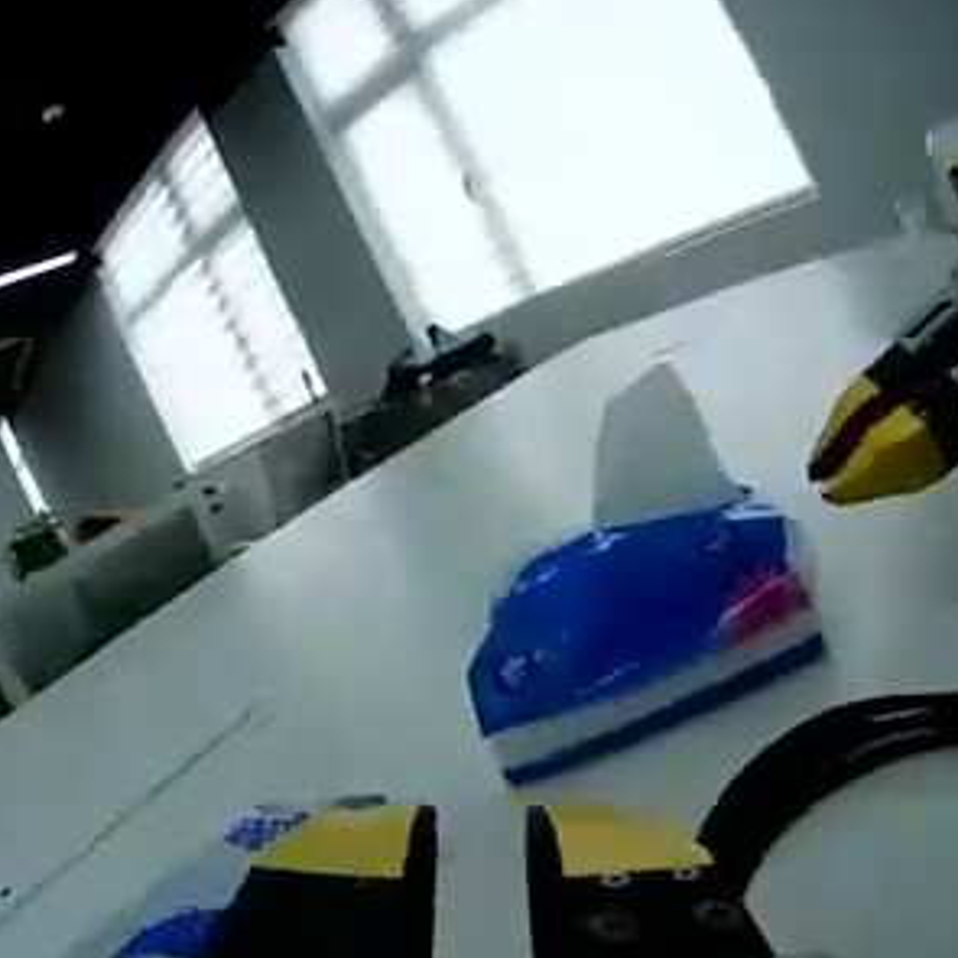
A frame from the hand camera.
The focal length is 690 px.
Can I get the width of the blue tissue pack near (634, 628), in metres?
Around 0.083 meters across.
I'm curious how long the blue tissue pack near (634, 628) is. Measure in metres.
0.134 meters or so.
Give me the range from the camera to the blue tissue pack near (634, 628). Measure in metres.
The blue tissue pack near (634, 628) sits about 0.253 meters away.
